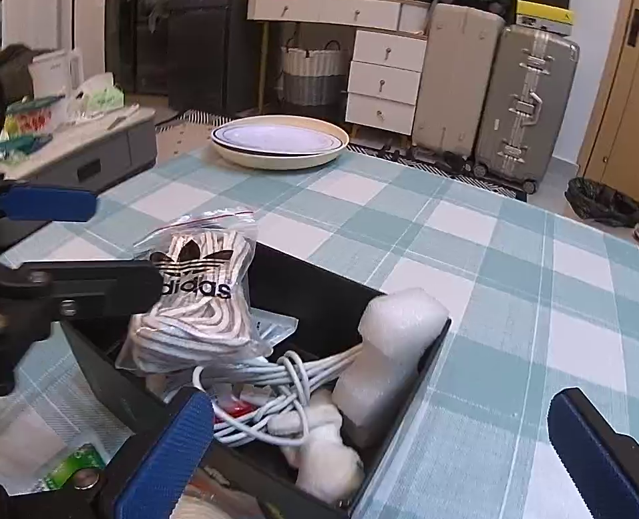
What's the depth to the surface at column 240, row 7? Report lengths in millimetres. approximately 1923 millimetres
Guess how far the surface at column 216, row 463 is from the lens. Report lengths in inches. approximately 5.9 inches
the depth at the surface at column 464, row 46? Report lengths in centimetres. approximately 150.9 centimetres
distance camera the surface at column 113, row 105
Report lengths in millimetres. approximately 1095 millimetres
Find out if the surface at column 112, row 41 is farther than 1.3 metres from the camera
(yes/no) yes
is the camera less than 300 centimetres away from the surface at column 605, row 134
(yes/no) yes
